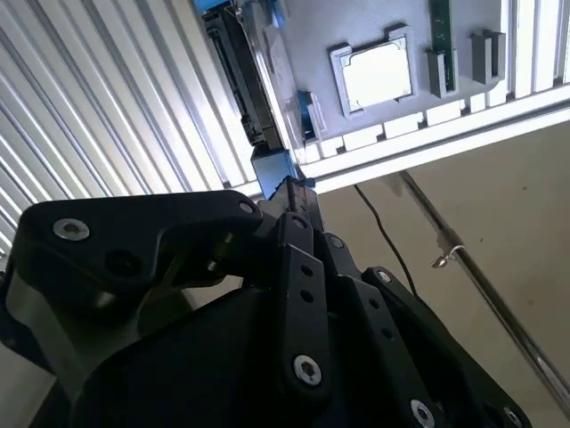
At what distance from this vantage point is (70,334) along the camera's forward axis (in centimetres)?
6.5

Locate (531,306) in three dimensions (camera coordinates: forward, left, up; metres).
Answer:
(1.499, -1.065, -0.403)

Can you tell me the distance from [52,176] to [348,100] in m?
0.302

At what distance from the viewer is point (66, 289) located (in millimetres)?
66

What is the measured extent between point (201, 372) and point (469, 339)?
1.892 meters

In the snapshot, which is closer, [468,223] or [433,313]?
[433,313]

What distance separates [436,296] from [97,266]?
1641 mm

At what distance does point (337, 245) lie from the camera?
125mm

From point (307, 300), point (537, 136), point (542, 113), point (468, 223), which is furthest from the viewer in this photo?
point (468, 223)

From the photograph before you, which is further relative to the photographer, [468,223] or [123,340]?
[468,223]

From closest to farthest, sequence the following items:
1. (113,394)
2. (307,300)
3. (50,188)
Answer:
(113,394)
(307,300)
(50,188)

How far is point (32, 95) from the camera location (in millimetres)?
312

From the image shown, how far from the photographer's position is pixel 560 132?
1128mm

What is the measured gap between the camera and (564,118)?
321 mm

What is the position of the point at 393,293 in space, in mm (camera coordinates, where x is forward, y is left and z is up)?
(109, -34, -25)

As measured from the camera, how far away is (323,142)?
33.6cm

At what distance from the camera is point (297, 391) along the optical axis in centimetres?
6.1

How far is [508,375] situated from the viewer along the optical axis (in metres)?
1.769

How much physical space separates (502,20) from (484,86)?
5.0 cm

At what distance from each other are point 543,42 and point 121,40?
0.350 m

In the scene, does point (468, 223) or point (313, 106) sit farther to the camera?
point (468, 223)

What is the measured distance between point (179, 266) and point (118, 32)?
27.0cm

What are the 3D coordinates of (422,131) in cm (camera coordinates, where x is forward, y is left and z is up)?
(33.1, -13.1, 7.6)
